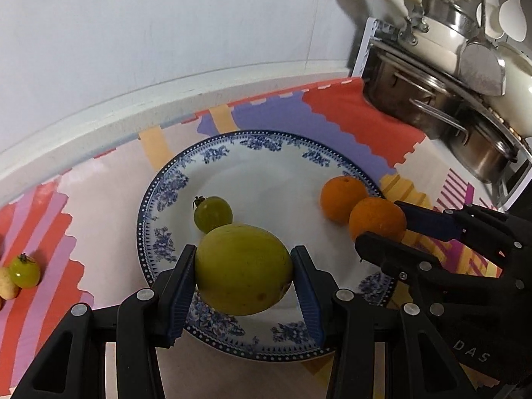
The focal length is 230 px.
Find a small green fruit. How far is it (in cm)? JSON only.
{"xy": [213, 213], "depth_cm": 16.1}
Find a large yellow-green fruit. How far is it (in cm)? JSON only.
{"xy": [244, 270], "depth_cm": 9.0}
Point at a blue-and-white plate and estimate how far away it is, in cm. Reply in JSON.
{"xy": [247, 149], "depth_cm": 23.2}
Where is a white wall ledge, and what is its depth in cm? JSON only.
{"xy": [133, 104], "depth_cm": 21.2}
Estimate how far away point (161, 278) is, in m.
0.086
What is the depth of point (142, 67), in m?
0.195
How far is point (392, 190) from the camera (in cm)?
22.5
